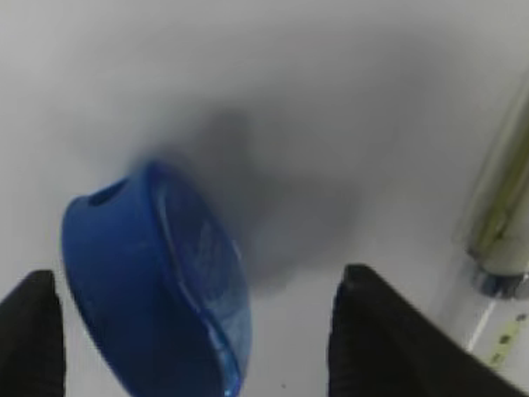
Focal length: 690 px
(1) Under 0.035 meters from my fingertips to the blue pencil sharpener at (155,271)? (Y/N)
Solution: Y
